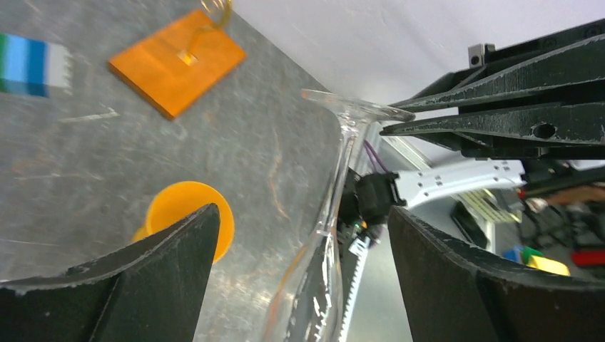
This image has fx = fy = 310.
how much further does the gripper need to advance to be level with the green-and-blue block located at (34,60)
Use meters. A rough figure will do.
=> Still 0.28 m.
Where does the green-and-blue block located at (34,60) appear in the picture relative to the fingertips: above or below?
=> The green-and-blue block located at (34,60) appears above the fingertips in the picture.
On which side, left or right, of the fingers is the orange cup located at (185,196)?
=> Left, judging by the image.
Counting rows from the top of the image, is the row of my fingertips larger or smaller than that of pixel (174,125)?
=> The row number is larger for the fingertips.
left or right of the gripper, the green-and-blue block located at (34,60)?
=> left
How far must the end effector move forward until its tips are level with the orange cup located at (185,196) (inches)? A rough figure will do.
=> About 4 in.
